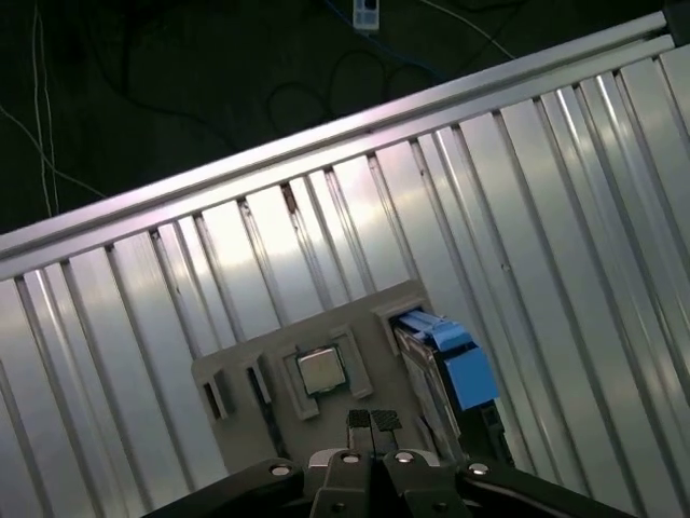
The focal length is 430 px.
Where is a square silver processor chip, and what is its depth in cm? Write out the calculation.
Location: (321, 371)
Opposite edges: (315, 350), (328, 389)
Apparent span = sqrt((328 - 315)^2 + (389 - 350)^2) = 41 px
Actual span: about 3.3 cm
Distance = focal length * actual span / apparent span = 430 * 3.3 / 41 = 34.6 cm
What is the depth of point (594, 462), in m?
0.372
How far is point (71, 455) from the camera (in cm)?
35.7
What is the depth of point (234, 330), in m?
0.368
